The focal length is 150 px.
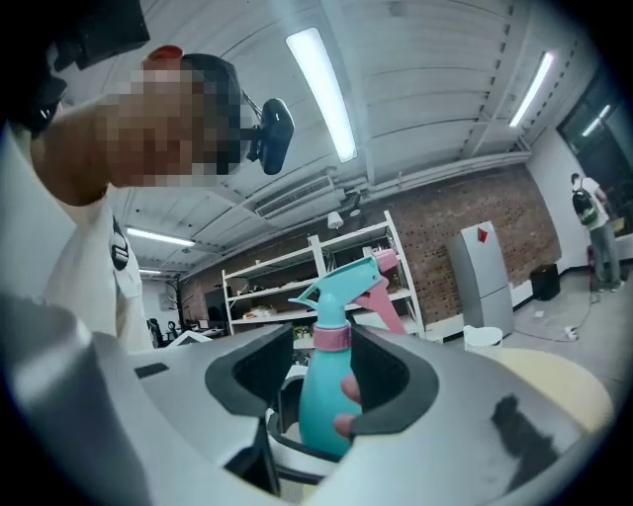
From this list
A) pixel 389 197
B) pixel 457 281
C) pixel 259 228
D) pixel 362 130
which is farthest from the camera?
pixel 259 228

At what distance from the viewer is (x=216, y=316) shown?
124.46 inches

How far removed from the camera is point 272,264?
2369mm

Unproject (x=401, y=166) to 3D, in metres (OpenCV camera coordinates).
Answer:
(1.439, -1.569, 2.256)

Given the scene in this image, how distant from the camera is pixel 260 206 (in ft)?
7.900

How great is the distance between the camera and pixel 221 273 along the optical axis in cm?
361.2

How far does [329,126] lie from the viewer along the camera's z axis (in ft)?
3.644

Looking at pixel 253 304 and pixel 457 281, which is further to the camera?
pixel 253 304

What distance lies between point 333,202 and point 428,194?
1.743 m

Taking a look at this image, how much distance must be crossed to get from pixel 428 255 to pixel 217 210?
12.190ft

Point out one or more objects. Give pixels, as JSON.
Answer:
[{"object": "collar", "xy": [333, 337]}]

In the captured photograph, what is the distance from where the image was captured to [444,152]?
6.362 feet

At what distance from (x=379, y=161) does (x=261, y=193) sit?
193.4 cm

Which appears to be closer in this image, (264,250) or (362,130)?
(362,130)

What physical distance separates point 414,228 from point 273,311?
285.9 centimetres

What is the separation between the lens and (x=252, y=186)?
6.723 ft

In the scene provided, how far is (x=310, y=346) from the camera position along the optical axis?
187.3 cm

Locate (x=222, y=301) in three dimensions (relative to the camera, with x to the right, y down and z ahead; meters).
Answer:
(-2.357, 1.149, 3.103)
